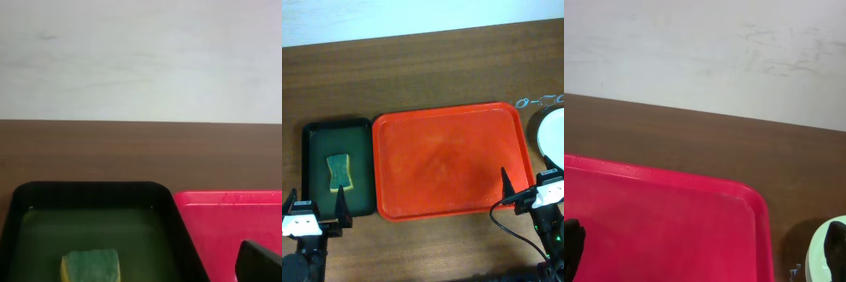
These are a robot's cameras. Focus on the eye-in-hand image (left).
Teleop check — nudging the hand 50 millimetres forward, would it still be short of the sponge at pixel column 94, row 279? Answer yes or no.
Yes

